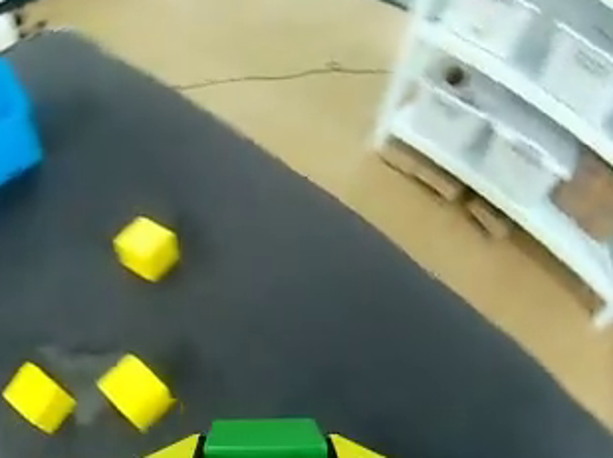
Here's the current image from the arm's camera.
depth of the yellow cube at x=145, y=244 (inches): 11
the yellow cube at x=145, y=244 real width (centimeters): 4
